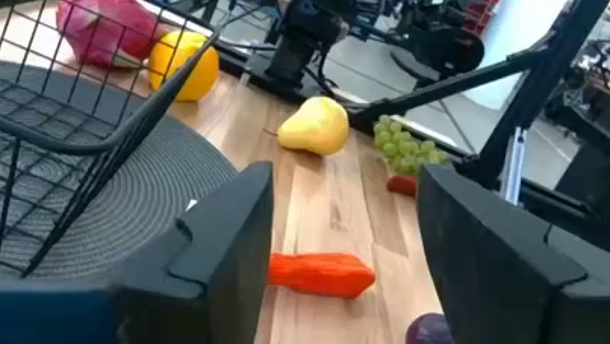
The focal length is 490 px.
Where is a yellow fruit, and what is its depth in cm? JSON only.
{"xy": [314, 132], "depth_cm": 59.5}
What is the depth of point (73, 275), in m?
0.302
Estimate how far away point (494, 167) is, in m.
0.787
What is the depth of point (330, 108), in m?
0.610
